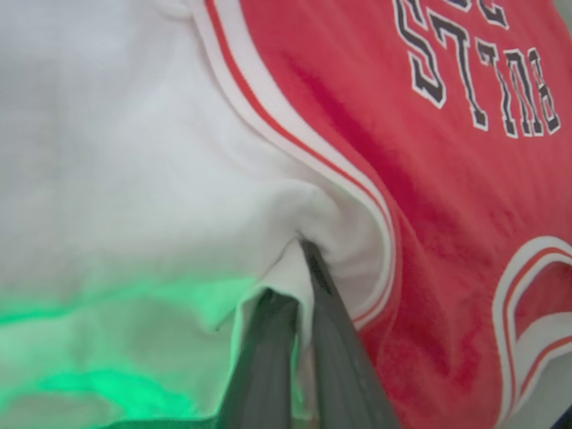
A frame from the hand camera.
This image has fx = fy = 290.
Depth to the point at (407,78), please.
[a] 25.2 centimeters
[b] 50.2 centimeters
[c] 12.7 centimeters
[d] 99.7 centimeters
[c] 12.7 centimeters
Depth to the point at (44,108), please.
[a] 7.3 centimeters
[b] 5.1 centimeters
[a] 7.3 centimeters
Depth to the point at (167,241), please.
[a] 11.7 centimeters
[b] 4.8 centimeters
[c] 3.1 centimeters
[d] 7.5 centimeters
[d] 7.5 centimeters
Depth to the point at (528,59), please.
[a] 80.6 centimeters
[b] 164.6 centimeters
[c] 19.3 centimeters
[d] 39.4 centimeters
[c] 19.3 centimeters
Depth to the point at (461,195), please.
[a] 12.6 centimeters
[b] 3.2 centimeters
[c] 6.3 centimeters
[a] 12.6 centimeters
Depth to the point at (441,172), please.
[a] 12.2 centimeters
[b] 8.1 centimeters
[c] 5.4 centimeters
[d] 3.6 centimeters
[a] 12.2 centimeters
